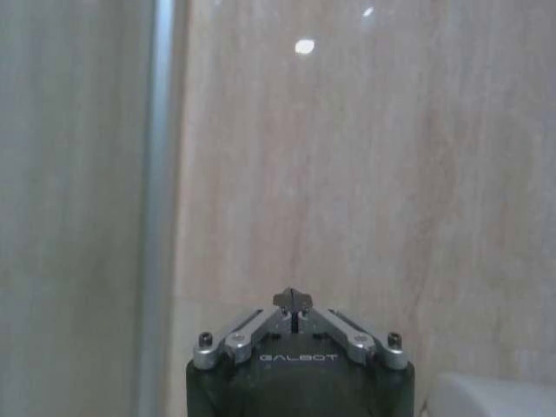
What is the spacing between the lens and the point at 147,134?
1.364 feet

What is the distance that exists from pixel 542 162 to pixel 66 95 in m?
0.717

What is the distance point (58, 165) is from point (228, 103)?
27.3 centimetres

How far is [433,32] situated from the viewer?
413mm

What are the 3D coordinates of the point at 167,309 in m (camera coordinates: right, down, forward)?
(-0.179, 0.112, 0.437)

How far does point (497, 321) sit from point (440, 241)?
0.388 ft

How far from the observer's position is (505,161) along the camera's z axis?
1.338ft

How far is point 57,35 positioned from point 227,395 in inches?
21.14

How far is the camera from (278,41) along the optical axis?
17.12 inches

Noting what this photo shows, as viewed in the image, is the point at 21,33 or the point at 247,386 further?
the point at 21,33

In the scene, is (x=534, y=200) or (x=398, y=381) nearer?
(x=398, y=381)

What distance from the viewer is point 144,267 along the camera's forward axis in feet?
1.340

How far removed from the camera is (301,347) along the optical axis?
0.454 ft

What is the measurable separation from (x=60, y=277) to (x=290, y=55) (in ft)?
1.418

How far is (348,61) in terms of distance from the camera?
1.394 feet

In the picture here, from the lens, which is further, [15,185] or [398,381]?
[15,185]

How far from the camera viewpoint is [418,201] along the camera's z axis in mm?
418

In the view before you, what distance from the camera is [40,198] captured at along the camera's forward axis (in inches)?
17.24

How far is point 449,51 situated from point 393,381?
1.392ft

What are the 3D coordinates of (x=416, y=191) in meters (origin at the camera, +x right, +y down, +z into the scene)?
(0.199, -0.025, 0.418)

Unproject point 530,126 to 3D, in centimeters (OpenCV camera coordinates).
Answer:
(35.7, -9.5, 40.4)
